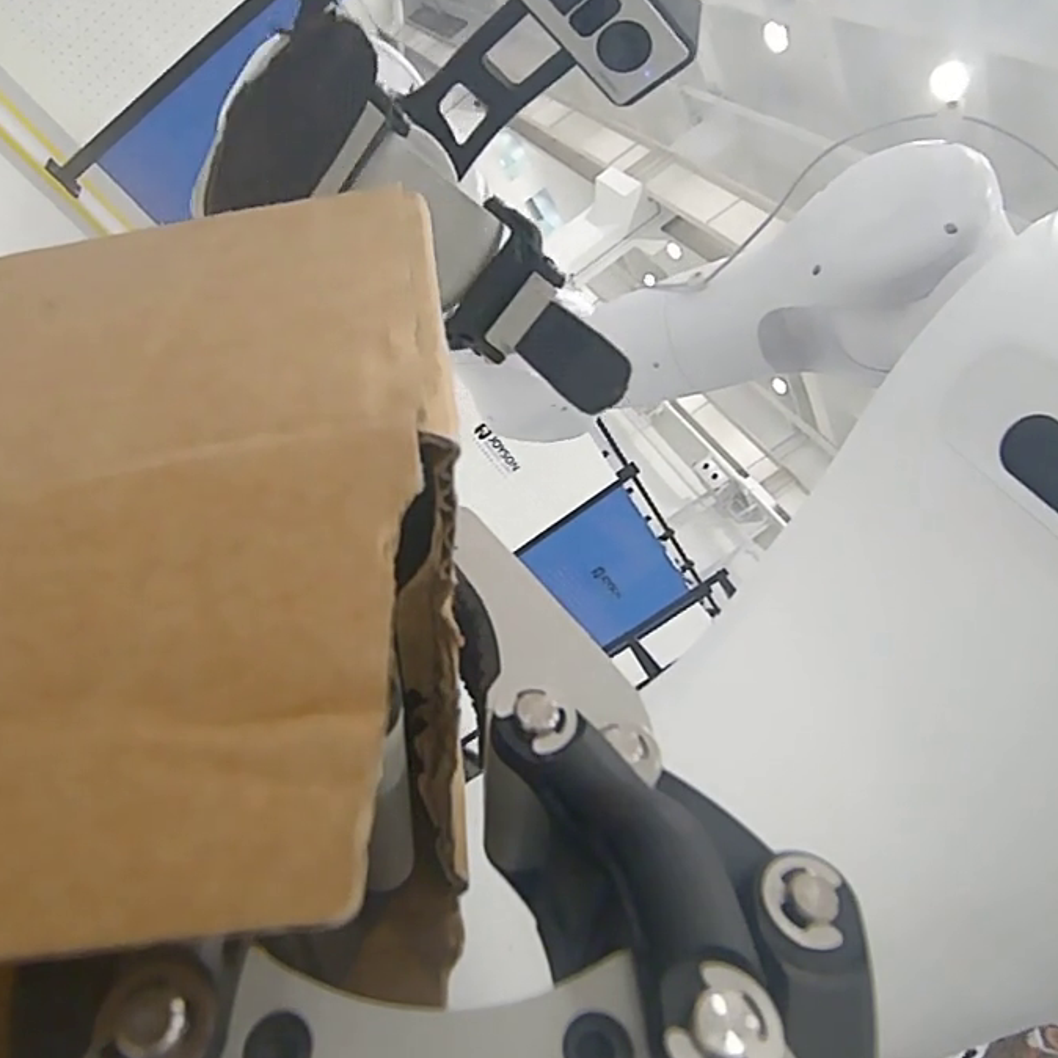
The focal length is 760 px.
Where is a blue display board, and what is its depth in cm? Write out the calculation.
Location: (600, 561)
Edges: (569, 517), (643, 626)
Size in pixels = sqrt((643 - 569)**2 + (626 - 517)**2) = 132 px
True size ~ 72.0 cm
Distance = focal length * true size / size in pixels = 760 * 72.0 / 132 = 414.5 cm
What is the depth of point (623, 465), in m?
3.918
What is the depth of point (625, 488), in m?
3.980
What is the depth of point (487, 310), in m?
0.263
